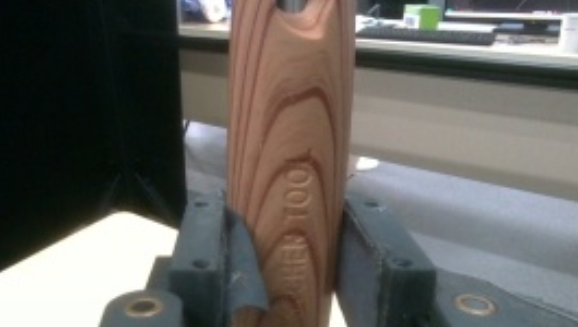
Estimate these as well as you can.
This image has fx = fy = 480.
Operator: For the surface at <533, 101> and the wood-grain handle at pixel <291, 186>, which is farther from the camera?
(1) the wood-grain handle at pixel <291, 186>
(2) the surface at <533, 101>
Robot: 2
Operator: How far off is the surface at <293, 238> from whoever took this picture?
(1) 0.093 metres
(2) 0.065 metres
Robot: 1
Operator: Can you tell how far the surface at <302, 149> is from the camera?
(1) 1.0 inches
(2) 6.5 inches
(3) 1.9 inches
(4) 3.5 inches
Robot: 4
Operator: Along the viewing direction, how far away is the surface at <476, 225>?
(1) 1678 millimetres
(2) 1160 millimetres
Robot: 1
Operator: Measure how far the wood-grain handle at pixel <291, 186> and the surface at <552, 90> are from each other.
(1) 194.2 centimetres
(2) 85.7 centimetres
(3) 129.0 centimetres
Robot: 3
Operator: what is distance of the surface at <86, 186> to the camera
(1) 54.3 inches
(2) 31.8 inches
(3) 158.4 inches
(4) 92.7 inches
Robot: 1
